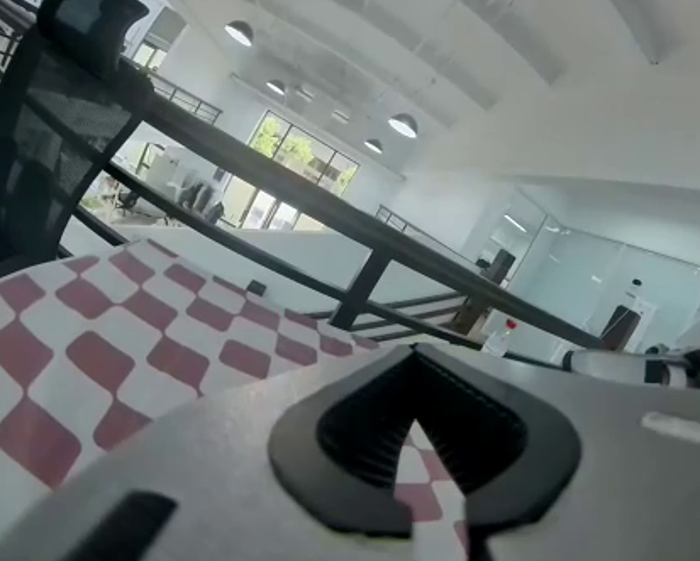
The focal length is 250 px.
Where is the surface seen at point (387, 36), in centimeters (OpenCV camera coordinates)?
(38.8, -361.0, 272.9)

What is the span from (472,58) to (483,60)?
177 millimetres

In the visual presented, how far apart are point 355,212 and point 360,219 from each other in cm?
2.3

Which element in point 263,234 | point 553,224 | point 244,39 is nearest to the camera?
point 263,234

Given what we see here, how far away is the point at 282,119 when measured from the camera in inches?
205.84

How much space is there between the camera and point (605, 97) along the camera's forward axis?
132.6cm

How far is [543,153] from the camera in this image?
2.16 m

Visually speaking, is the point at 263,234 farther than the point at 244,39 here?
No

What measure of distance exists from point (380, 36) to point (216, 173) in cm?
476.9

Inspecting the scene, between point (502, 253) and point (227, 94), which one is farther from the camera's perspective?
point (227, 94)

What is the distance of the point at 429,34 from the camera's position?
92.93 inches

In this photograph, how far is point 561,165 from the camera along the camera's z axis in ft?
6.28

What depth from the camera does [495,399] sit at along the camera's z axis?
6.8 cm

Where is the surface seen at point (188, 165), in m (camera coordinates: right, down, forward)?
(-3.924, -2.501, 5.375)

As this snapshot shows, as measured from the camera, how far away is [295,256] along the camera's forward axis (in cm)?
204.1

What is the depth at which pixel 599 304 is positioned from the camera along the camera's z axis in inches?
104.40

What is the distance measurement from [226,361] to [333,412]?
0.43m

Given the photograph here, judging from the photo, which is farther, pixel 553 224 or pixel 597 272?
pixel 553 224

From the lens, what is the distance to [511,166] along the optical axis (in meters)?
2.64

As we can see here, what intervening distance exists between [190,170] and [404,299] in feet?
19.37

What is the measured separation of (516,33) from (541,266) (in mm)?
3699

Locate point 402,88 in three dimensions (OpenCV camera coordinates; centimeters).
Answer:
(82.4, -340.4, 368.6)

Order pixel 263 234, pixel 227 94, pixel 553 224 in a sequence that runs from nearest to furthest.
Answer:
1. pixel 263 234
2. pixel 553 224
3. pixel 227 94
